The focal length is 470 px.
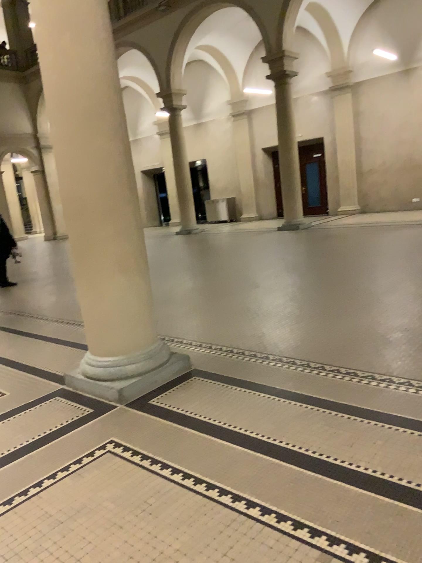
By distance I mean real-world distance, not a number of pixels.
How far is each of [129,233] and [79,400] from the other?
49.4 inches

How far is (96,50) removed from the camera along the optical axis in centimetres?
310

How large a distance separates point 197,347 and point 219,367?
526mm

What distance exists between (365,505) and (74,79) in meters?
2.96

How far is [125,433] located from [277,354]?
4.96 ft

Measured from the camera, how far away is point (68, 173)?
127 inches

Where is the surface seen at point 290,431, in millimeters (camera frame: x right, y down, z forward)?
(451, 877, 2637)

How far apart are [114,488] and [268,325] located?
2.59 m

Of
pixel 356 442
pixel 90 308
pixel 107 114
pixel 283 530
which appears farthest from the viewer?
pixel 90 308

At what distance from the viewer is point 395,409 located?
2742 millimetres

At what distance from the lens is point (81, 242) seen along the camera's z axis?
3.30 meters

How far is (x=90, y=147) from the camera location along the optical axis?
317cm

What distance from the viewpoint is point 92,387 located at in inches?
137

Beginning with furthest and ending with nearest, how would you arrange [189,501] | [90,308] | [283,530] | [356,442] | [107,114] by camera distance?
[90,308] → [107,114] → [356,442] → [189,501] → [283,530]

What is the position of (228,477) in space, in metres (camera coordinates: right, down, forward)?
(0.09, 0.99, 2.29)

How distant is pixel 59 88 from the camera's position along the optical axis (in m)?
3.12

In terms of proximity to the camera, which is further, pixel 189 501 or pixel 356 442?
pixel 356 442

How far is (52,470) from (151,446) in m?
0.54

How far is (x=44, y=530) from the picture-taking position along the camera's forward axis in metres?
2.06

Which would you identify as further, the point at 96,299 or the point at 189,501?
the point at 96,299

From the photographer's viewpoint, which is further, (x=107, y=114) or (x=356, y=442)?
(x=107, y=114)

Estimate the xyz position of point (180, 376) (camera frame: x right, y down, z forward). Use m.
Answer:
(-0.23, 0.78, 3.64)

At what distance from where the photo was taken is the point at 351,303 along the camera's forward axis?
16.2 feet
